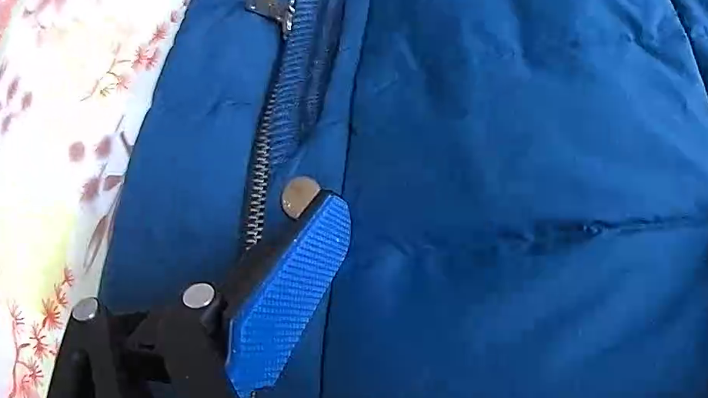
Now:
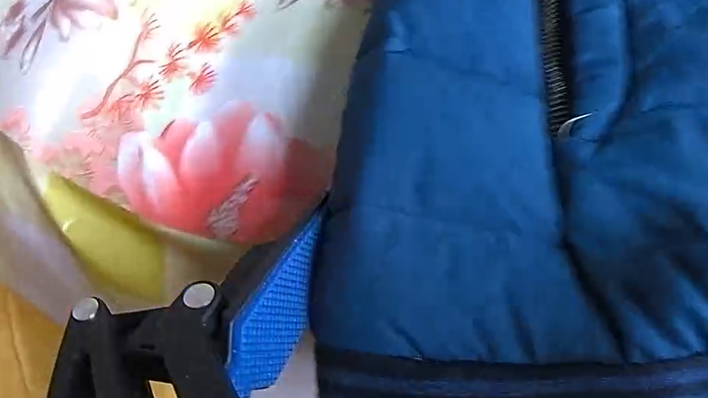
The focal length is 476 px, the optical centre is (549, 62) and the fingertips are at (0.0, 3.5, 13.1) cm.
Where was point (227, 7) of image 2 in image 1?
[54, 280]
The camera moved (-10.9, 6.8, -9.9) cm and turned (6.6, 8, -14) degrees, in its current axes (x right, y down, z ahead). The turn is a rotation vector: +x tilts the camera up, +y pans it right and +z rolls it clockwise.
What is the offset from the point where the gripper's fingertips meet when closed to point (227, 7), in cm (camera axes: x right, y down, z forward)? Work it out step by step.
Match in image 1: (54, 280)
Lens distortion: too large to triangulate
Depth by eye ≈ 15.6 cm
Right of the camera ≈ -12.8 cm
Down from the camera ≈ -2.2 cm
Offset = (right, down, depth) − fingertips = (-12.8, -2.2, 15.6) − (0.0, 3.5, 13.1) = (-12.8, -5.7, 2.5) cm
Between the fingers? no
